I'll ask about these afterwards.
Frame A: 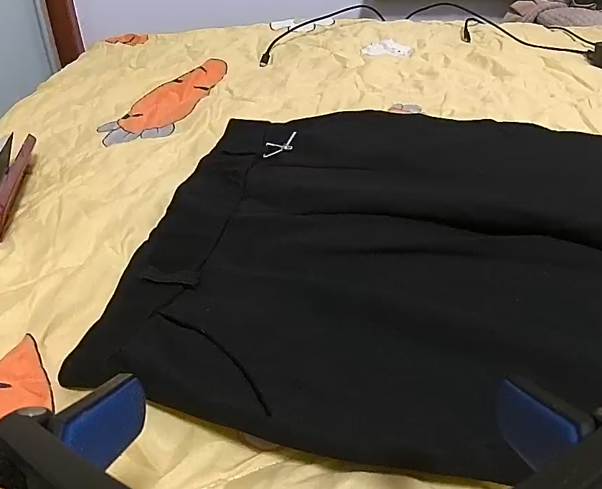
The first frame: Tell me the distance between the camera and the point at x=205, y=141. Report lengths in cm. I'd estimate 49.9cm.
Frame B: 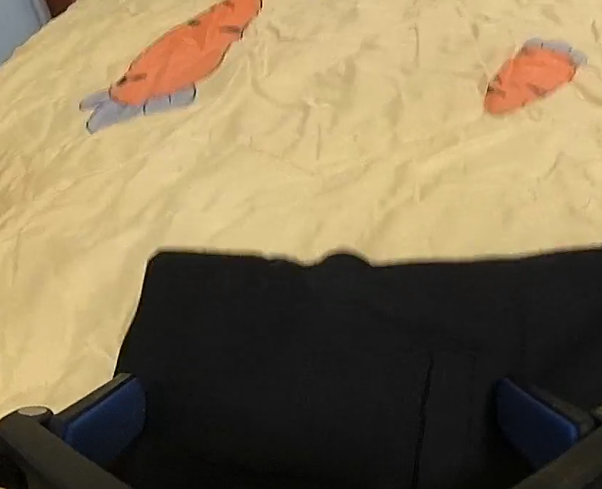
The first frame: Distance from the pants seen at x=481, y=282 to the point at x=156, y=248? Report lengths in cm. I get 21.3cm.
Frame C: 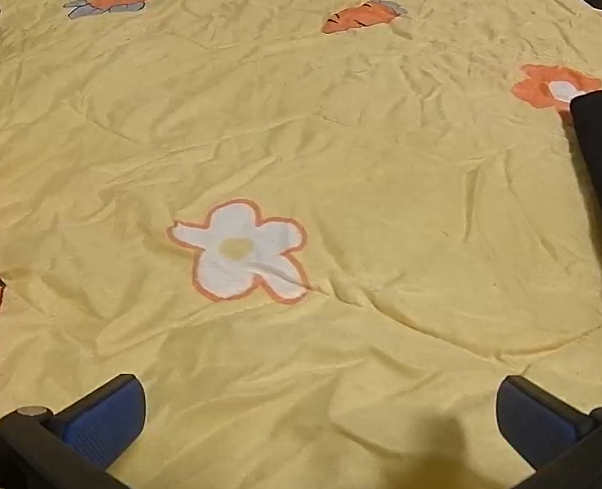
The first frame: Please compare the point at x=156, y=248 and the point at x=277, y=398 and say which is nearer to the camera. That would be the point at x=277, y=398.
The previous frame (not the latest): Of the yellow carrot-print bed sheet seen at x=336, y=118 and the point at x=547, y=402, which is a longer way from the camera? I think the yellow carrot-print bed sheet seen at x=336, y=118.
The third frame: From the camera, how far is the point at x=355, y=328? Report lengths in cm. Around 20.9cm.
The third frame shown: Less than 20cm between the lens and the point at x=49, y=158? No.
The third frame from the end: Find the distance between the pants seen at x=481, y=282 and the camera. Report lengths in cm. I'd say 30.7cm.
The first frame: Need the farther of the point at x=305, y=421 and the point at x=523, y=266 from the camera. My answer is the point at x=523, y=266.
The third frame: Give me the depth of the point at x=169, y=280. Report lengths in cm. Estimated at 22.5cm.
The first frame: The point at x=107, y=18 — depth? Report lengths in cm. The depth is 119.9cm.
